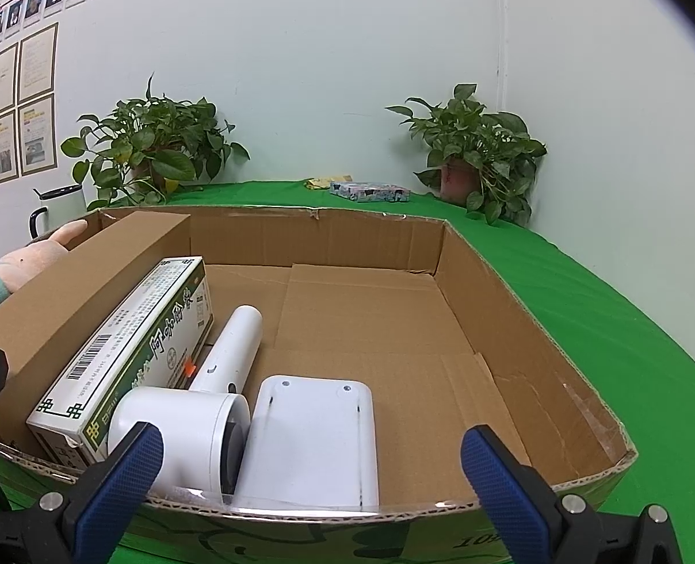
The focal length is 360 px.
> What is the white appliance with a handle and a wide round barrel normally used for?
Drying hair
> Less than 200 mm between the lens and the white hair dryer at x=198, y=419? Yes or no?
Yes.
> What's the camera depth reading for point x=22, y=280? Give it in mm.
184 mm.
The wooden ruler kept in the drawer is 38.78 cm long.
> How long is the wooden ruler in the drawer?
38.78 cm
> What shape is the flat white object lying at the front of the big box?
Rectangle with rounded corners
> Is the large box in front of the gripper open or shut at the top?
It is open at the top.
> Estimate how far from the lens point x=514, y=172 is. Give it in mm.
913 mm.
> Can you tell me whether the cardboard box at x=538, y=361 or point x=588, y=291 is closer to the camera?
The cardboard box at x=538, y=361.
